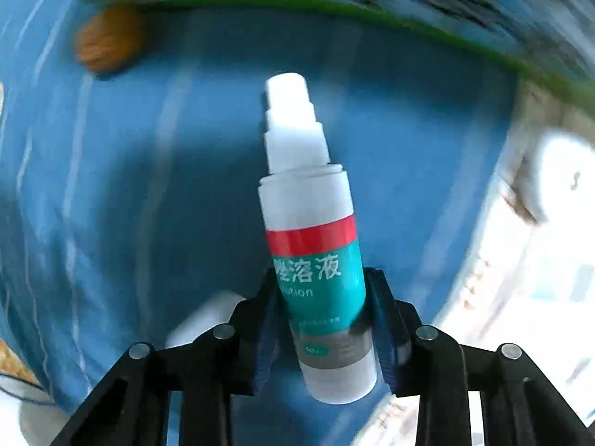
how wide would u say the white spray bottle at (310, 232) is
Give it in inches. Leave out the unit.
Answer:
1.1
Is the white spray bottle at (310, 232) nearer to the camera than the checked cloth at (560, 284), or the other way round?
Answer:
white spray bottle
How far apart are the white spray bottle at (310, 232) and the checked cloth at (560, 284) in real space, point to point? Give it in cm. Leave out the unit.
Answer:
13.6
